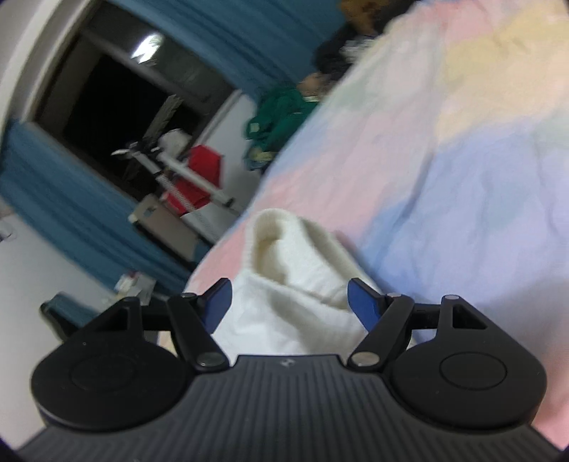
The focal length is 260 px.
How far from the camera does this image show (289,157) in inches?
23.13

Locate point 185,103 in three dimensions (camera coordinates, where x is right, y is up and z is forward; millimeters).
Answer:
(-744, 840, 1644)

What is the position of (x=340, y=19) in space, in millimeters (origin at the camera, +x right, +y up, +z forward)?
(337, 1362, 1369)

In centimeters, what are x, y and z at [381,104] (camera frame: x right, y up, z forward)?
(16.8, 21.7, 43.3)

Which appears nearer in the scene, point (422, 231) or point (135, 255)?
point (422, 231)

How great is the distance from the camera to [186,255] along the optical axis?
3.740ft

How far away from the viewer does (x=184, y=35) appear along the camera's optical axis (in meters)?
1.215

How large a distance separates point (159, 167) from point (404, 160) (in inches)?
46.12

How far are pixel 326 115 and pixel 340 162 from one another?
0.635 feet

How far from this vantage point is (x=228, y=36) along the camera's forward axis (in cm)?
131.3

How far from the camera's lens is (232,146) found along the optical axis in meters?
1.706

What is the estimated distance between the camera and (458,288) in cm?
17.3

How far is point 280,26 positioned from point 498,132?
1.648m

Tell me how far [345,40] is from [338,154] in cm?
139.9

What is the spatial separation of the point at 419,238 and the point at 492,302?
0.330ft

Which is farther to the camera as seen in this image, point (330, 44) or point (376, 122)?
point (330, 44)

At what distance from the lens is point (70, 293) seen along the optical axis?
4.832ft

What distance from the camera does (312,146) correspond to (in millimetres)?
540

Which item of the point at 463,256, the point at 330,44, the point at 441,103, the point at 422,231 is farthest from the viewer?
the point at 330,44

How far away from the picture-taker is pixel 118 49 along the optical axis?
1.313m

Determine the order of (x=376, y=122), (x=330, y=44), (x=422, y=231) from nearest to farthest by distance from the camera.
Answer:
(x=422, y=231), (x=376, y=122), (x=330, y=44)

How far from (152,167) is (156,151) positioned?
101 millimetres

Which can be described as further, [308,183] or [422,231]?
[308,183]
